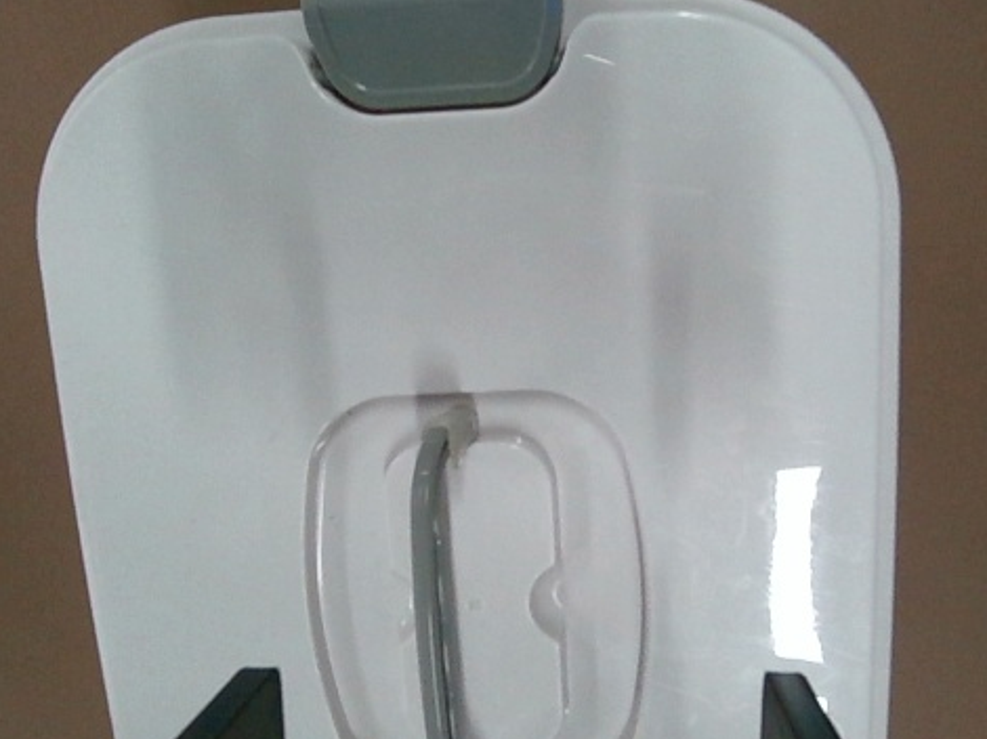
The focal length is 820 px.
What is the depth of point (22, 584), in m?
0.416
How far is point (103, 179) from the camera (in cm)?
21.8
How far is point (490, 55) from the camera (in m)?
0.202
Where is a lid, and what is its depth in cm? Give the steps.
Pixel: (479, 420)
Opposite edges: (71, 454), (896, 442)
Size in the image = √((896 - 71)² + (454 - 442)²) = 825 px
Real size ≈ 23.4 cm
Depth = focal length × real size / size in the image = 820 × 23.4 / 825 = 23.3 cm
